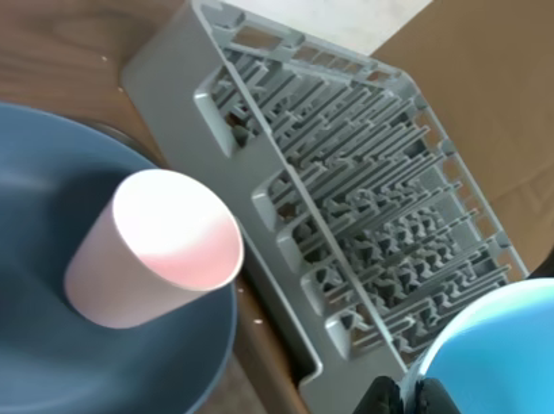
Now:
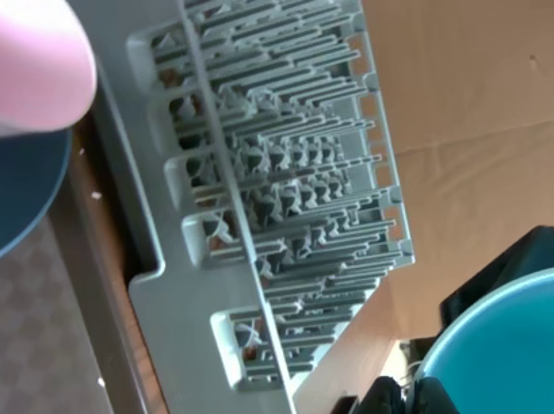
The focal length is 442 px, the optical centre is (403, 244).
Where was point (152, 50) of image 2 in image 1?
[269, 196]
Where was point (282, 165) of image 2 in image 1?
[392, 248]
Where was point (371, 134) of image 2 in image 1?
[462, 193]
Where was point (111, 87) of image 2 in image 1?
[249, 236]
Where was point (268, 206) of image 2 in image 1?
[390, 288]
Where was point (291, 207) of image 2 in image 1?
[410, 282]
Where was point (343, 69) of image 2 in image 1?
[418, 146]
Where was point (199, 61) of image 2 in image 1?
[304, 192]
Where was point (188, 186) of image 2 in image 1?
[322, 292]
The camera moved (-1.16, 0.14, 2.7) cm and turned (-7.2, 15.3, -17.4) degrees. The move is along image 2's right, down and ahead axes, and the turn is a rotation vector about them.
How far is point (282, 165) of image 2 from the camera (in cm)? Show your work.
In image 1: (392, 248)
Lens distortion: small
Without the rotation = (392, 248) rotated by (7.2, -15.3, 17.4) degrees = (279, 170)
Shift in y = 170 − 165 = 5 px, too small to triangulate
Depth by eye ≈ 53.2 cm
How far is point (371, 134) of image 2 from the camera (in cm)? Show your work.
In image 1: (462, 193)
Lens distortion: small
Without the rotation = (462, 193) rotated by (7.2, -15.3, 17.4) degrees = (366, 139)
Shift in x = 366 − 371 = -5 px, too small to triangulate
Depth by eye ≈ 75.2 cm
